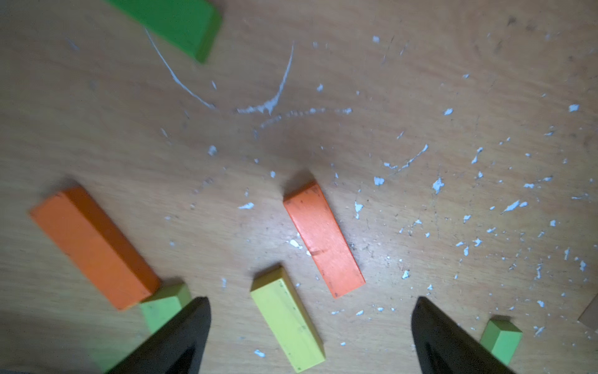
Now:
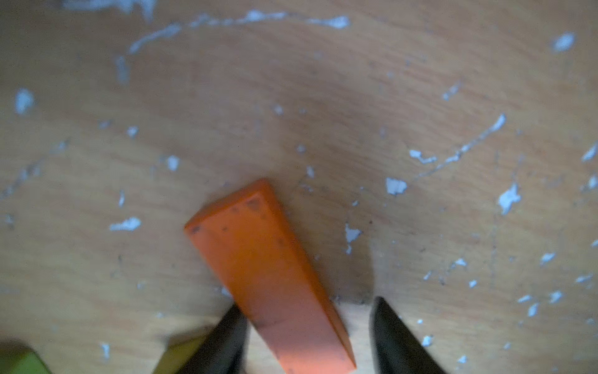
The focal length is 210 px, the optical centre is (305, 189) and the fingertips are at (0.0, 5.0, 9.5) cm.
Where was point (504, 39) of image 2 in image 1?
[421, 112]
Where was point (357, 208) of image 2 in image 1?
[360, 193]
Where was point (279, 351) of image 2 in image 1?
[324, 270]
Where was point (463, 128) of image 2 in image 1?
[408, 151]
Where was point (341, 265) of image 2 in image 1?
[354, 225]
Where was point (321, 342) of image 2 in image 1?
[346, 265]
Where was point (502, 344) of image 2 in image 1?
[453, 276]
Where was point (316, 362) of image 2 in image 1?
[343, 277]
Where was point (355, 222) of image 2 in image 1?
[360, 201]
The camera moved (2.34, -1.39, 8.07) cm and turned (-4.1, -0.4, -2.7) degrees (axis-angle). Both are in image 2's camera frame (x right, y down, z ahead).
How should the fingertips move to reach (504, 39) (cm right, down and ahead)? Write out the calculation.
In image 1: (421, 112)
Lens distortion: small
Without the rotation = (421, 112) rotated by (4.1, 0.4, 2.7) degrees = (430, 100)
Parallax in x = 430 - 504 = -74 px
Pixels from centre = 430 - 305 = 125 px
Depth = (focal length * move right - pixels from centre * move ahead) / parallax = (210 * 2.34 - 125 * 8.07) / (-74) = (491.4 - 1008.75) / (-74) = -517.35 / (-74) = 7.0 cm
Right of the camera: about 6.6 cm
Down from the camera: about -4.7 cm
Offset = (right, down, depth) - fingertips = (6.6, -4.7, 7.0) - (0.0, 5.0, 9.5) = (6.6, -9.7, -2.5) cm
Between the fingers? no
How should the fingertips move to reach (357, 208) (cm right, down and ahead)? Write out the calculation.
In image 1: (360, 193)
Lens distortion: small
Without the rotation = (360, 193) rotated by (4.1, 0.4, 2.7) degrees = (362, 181)
Parallax in y = 181 - 208 = -27 px
Pixels from centre = 181 - 189 = -8 px
Depth = (focal length * move down - pixels from centre * move ahead) / parallax = (210 * (-1.39) - (-8) * 8.07) / (-27) = (-291.9 - (-64.56)) / (-27) = -227.34 / (-27) = 8.4 cm
Right of the camera = (x - centre x) * depth / focal length = (357 - 305) * 8.4 / 210 = 2.1 cm
Down from the camera = (y - centre y) * depth / focal length = (208 - 189) * 8.4 / 210 = 0.8 cm
Offset = (right, down, depth) - fingertips = (2.1, 0.8, 8.4) - (0.0, 5.0, 9.5) = (2.1, -4.2, -1.1) cm
Between the fingers? no
